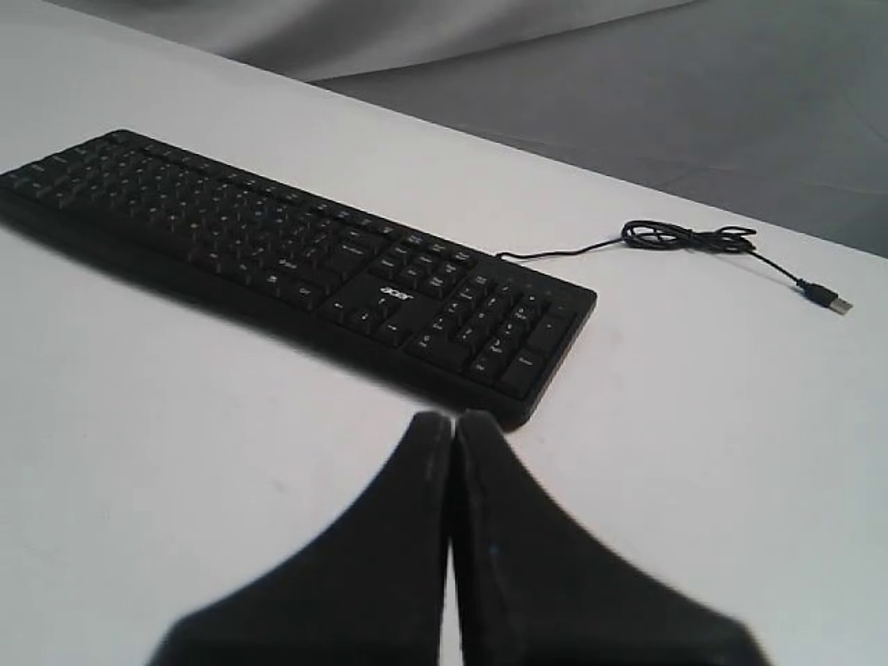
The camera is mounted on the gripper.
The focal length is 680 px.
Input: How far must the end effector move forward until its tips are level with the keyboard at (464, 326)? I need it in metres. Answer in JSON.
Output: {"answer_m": 0.277}
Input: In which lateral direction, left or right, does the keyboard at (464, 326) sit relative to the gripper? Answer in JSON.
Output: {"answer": "right"}
